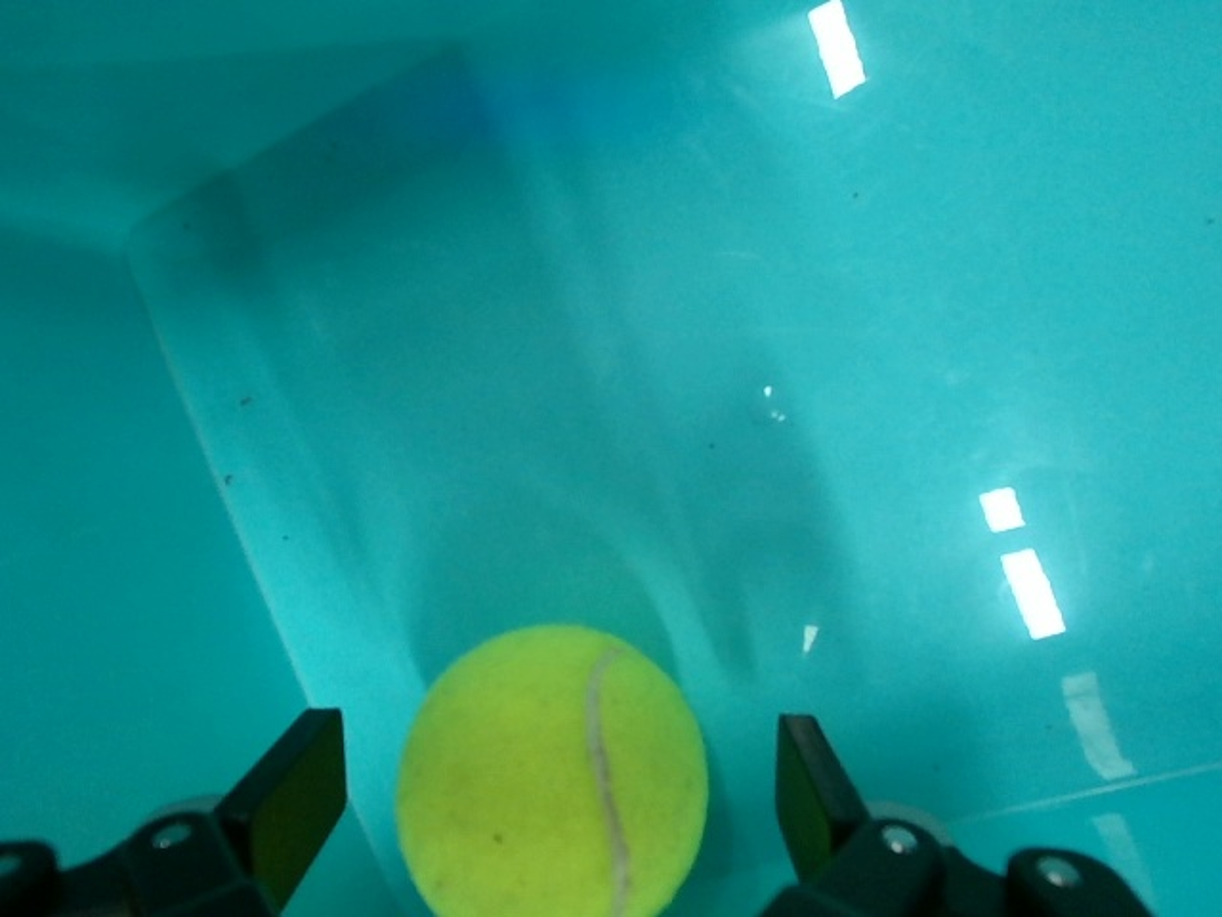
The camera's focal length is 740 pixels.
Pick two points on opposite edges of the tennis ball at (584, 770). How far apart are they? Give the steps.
Actual span ≈ 6.4 cm
Endpoints: (400, 770), (707, 770)
Apparent span = 707 - 400 = 307 px
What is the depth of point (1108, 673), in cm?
16.2
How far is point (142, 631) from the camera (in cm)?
17.3
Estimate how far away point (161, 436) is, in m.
0.20
